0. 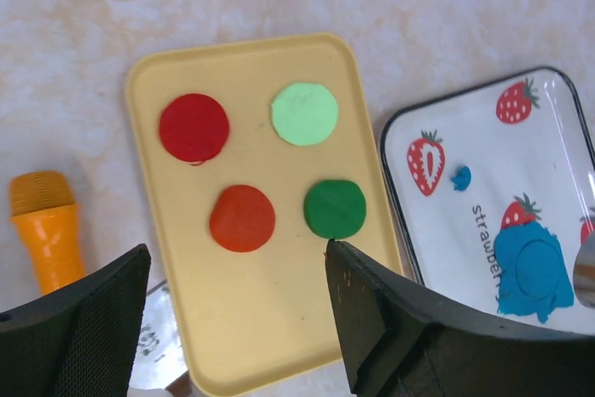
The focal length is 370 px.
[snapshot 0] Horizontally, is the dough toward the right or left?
right
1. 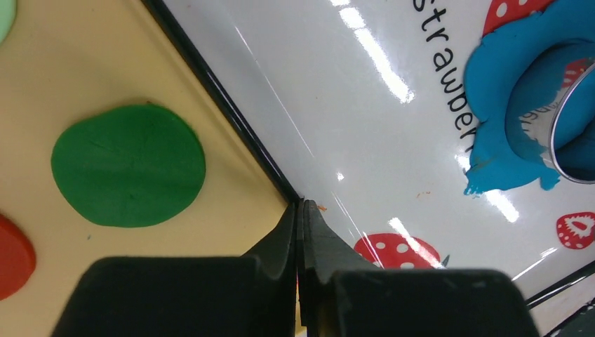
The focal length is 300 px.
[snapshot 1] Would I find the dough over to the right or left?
left
